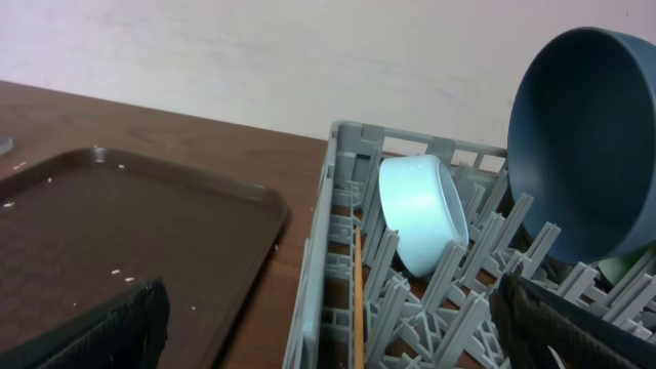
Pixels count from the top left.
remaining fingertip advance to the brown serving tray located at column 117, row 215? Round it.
23 cm
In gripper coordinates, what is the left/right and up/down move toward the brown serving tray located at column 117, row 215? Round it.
Left: 22 cm; down: 11 cm
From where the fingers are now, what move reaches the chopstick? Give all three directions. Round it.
Right: 3 cm; down: 14 cm; forward: 11 cm
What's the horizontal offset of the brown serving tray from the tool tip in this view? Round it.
Left: 22 cm
